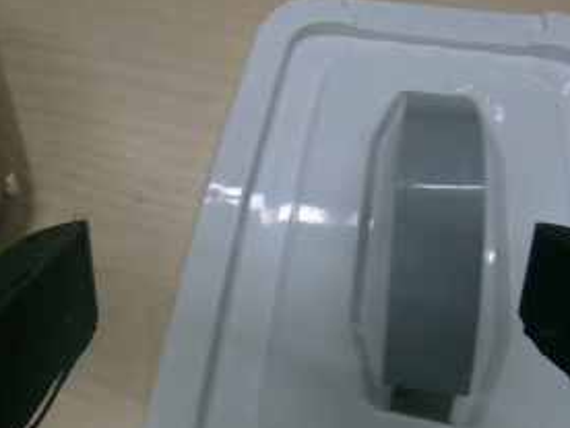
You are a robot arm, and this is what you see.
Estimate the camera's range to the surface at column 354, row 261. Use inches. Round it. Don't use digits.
Seven inches.
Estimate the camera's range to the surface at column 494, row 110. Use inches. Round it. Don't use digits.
Eight inches.
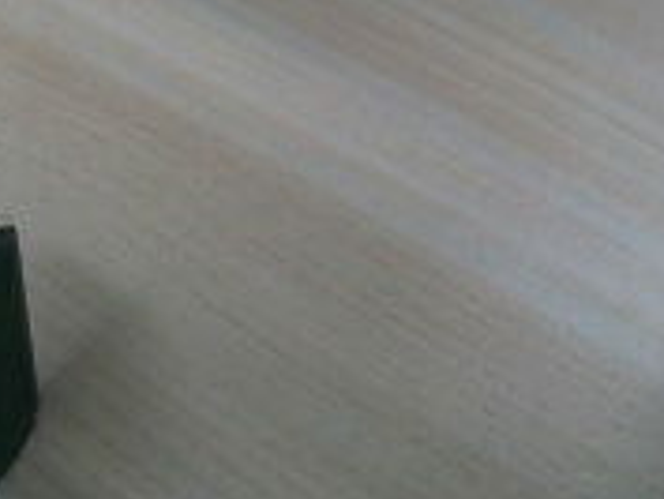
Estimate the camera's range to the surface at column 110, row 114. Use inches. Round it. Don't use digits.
Five inches.
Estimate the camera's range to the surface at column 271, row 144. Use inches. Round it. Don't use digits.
Four inches.
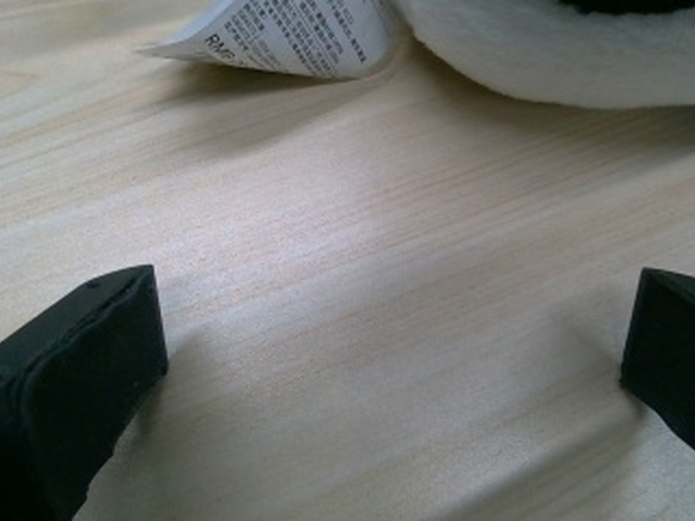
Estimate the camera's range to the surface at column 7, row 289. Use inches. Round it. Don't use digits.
Four inches.
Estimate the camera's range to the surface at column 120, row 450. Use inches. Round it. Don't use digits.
Three inches.
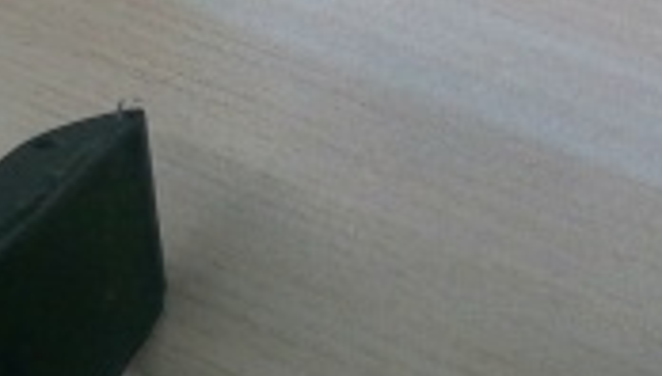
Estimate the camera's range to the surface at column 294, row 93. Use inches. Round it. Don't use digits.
Four inches.
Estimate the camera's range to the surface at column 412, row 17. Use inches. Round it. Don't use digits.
Four inches.
